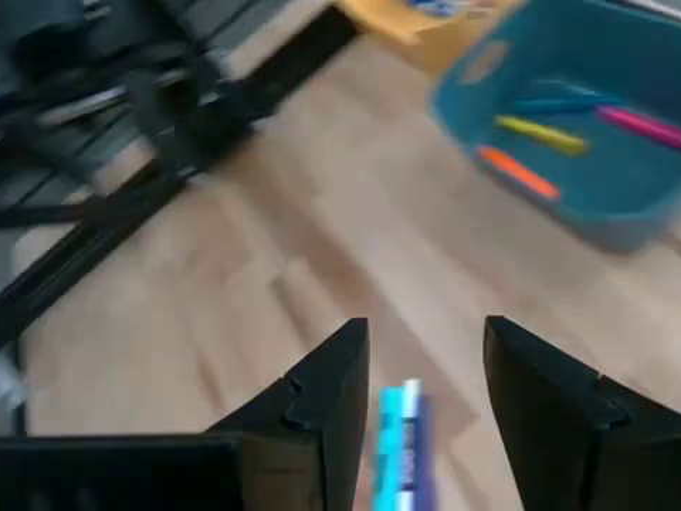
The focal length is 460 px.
What distance separates the point at (234, 368) from the camera, in mm? Reply in plain English.
Answer:
The point at (234, 368) is at a depth of 444 mm.
Determine the distance from the point at (263, 66) to the point at (525, 294). Report lengths in mm. Reply in plain English.
Answer:
The point at (263, 66) and the point at (525, 294) sit about 473 mm from each other.
From this vantage point, how far off is the point at (319, 29), in mm? Reply in plain English.
Answer:
The range from the camera to the point at (319, 29) is 611 mm.
